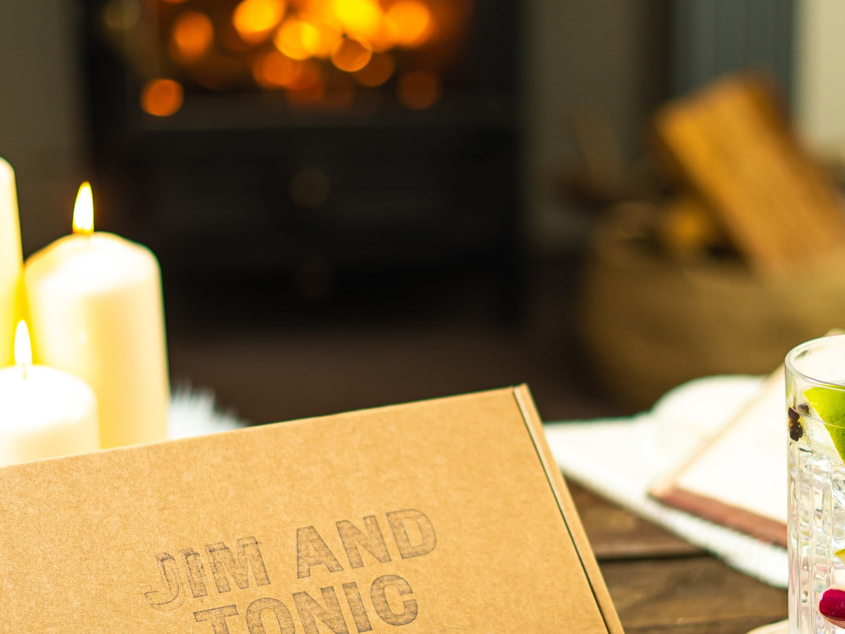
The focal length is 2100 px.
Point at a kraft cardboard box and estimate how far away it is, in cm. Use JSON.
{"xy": [276, 621], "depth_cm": 85.6}
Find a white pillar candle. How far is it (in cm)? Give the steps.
Location: (103, 324)
Edge pixels: (79, 192), (145, 443)
Apparent span = sqrt((145 - 79)^2 + (443 - 192)^2) = 260 px
Physical span: about 12.2 cm
Distance = focal length * physical span / apparent span = 2100 * 12.2 / 260 = 98.5 cm
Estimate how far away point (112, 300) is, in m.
0.976
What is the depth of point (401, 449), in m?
0.908
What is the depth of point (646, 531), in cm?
112.4
